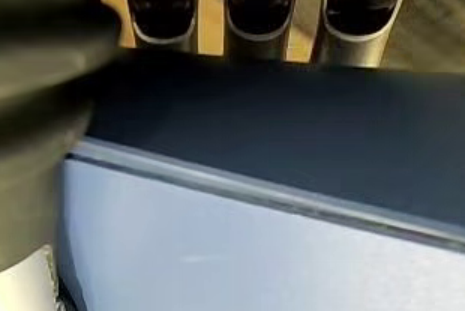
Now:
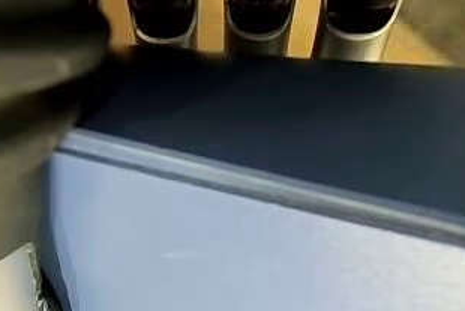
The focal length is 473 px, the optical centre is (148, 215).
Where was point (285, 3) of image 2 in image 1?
on the gripper
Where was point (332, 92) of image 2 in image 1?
on the gripper
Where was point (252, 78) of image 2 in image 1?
on the gripper
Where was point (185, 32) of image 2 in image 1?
on the gripper
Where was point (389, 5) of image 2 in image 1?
on the gripper
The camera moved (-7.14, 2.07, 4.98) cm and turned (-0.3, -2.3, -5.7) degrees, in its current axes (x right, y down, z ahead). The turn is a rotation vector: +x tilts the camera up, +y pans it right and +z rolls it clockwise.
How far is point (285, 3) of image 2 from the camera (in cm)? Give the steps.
In image 1: it moves with the camera, so can't triangulate
Depth by eye: about 11.4 cm
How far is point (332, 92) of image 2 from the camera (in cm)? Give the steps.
In image 1: it moves with the camera, so can't triangulate
Depth by eye: about 8.1 cm
